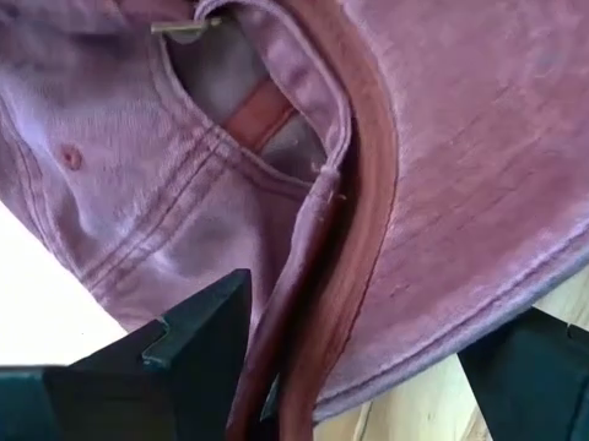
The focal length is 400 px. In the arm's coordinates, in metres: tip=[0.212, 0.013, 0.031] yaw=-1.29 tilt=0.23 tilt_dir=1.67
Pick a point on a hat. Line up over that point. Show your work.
Hat: pixel (274, 159)
Going straight down, the gripper lands at: (359, 293)
Gap right in the picture ≈ -0.035 m
Gap up in the picture ≈ 0.032 m
Picture right, in the arm's axes = (cos(yaw), sin(yaw)) = (cos(-1.29), sin(-1.29)) = (0.277, -0.961)
Picture up, in the arm's axes = (-sin(yaw), cos(yaw)) = (0.961, 0.277)
Move = gap right × picture right + gap up × picture up = -0.035 × (0.277, -0.961) + 0.032 × (0.961, 0.277) = (0.021, 0.042) m
Goal = tip + move = (0.212, 0.013) + (0.021, 0.042) = (0.233, 0.055) m
Distance to move = √(0.021² + 0.042²) = 0.047 m
Lined up before the move (within 0.02 m)? 0.047 ≥ 0.02, so no
